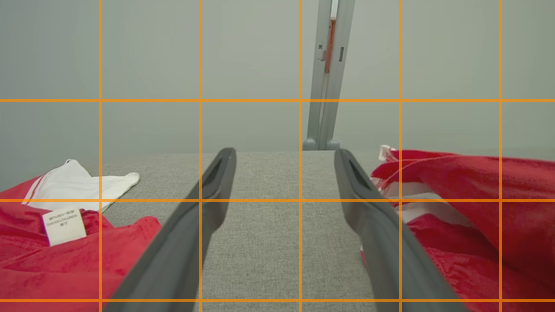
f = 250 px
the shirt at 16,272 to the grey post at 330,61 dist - 632 mm
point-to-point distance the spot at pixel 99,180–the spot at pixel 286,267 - 271 mm
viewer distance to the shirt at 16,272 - 168 mm
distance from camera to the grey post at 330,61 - 607 mm
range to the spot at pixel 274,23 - 558 mm
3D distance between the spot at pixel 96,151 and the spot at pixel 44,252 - 610 mm
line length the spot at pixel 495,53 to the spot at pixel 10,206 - 959 mm
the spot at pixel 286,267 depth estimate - 218 mm
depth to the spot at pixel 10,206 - 204 mm
